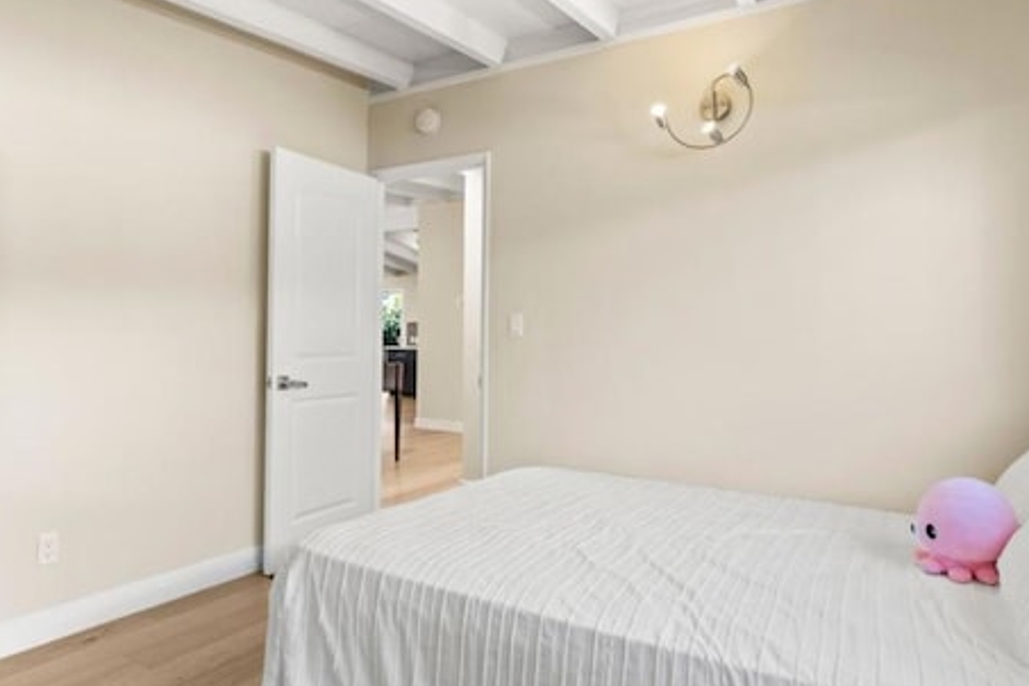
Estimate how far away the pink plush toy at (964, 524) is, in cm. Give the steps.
Edge pixels: (964, 476), (964, 583)
Actual span ~ 26.6 cm
Span in pixels = 583 - 476 = 107 px
Focal length ~ 720 px
Distance = focal length * actual span / span in pixels = 720 * 26.6 / 107 = 179.0 cm
